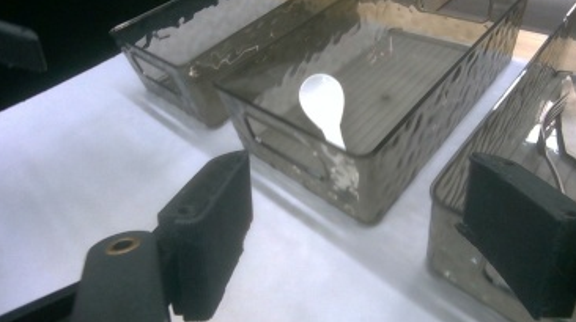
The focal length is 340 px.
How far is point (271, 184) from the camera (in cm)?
28.7
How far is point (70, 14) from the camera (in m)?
0.591
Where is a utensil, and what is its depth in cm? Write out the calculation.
Location: (321, 90)
Opposite edges: (304, 112), (342, 111)
Span in pixels = √((342 − 304)² + (112 − 111)²) = 38 px
True span ≈ 3.5 cm
Depth = focal length × true span ÷ span in pixels = 340 × 3.5 ÷ 38 = 31.3 cm
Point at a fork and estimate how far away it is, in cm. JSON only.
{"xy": [548, 118], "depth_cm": 29.2}
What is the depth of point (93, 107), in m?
0.409
